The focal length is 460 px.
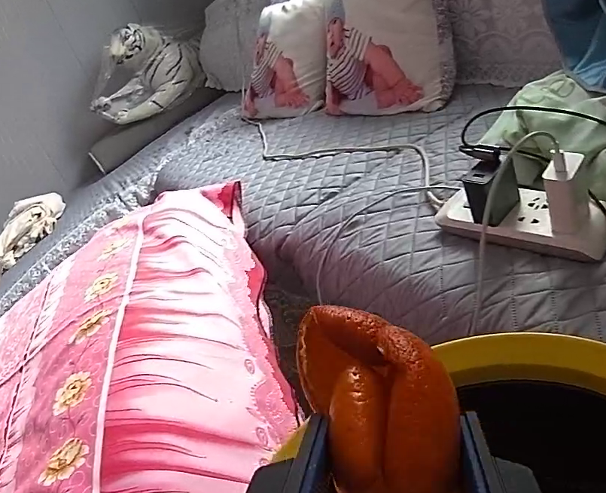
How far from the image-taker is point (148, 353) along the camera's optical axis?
1.243 feet

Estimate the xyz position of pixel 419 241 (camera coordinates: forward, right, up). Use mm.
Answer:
(522, 134, 7)

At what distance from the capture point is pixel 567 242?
15.19 inches

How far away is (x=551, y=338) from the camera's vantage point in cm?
22.1

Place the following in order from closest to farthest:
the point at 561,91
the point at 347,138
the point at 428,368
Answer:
the point at 428,368 → the point at 561,91 → the point at 347,138

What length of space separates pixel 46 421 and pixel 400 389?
373 mm

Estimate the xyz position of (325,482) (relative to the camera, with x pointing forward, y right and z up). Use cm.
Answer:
(10.0, 0.4, -5.6)

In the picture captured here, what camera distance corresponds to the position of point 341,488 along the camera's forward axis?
10.0 cm

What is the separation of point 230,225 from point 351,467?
605mm

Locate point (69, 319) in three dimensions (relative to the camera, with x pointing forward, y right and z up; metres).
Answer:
(0.484, -0.274, -0.074)

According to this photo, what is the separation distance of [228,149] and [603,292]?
3.561ft

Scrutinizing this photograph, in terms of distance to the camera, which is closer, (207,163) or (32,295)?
(32,295)

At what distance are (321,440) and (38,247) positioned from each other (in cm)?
193.8

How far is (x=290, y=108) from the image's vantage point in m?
1.271

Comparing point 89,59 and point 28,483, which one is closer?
point 28,483

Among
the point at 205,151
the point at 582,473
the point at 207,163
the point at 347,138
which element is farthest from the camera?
the point at 205,151

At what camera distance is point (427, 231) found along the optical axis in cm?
53.1

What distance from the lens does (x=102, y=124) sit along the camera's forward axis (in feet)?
7.534

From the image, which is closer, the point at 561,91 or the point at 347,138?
the point at 561,91

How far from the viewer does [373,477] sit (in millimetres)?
96

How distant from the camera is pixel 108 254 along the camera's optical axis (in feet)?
1.900

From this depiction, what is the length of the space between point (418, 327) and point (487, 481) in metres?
0.400

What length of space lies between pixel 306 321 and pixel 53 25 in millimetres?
2634
